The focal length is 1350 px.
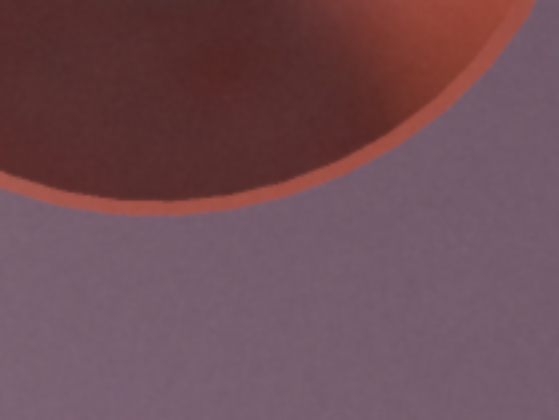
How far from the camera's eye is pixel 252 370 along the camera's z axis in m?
0.280

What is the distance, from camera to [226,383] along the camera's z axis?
0.282 meters

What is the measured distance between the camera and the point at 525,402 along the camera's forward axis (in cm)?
29.8

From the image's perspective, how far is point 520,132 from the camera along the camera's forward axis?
0.247 m
